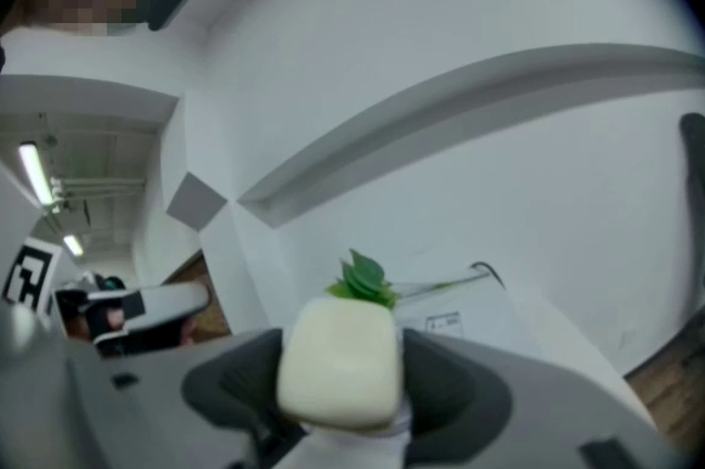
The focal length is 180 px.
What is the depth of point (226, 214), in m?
0.709
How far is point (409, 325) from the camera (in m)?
0.239
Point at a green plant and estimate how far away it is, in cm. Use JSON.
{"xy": [364, 281], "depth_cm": 27.9}
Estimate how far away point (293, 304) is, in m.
0.811
